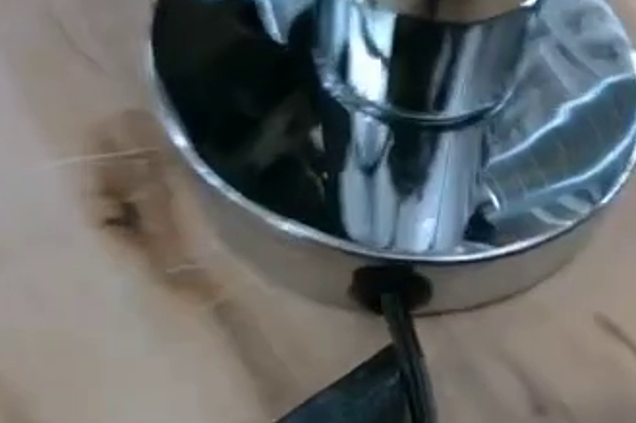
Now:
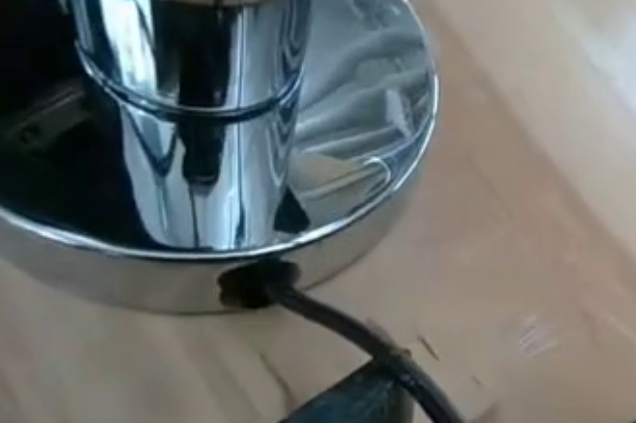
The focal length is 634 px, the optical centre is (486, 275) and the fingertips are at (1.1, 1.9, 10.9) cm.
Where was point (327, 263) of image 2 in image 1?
[529, 272]
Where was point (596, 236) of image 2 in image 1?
out of view
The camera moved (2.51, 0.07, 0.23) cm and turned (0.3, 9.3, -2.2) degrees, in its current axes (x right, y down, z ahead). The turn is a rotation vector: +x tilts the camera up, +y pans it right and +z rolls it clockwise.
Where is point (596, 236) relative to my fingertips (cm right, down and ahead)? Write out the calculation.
Match in image 1: out of view, so can't triangulate
Depth by eye ≈ 15.8 cm
Right of the camera = (x − centre x) × depth / focal length = (596 − 486) × 15.8 / 634 = 2.7 cm
Down from the camera = (y − centre y) × depth / focal length = (236 − 275) × 15.8 / 634 = -1.0 cm
Offset = (right, down, depth) − fingertips = (2.7, -1.0, 15.8) − (1.1, 1.9, 10.9) = (1.6, -2.9, 4.9) cm
Would closing now pinch that exact spot? no
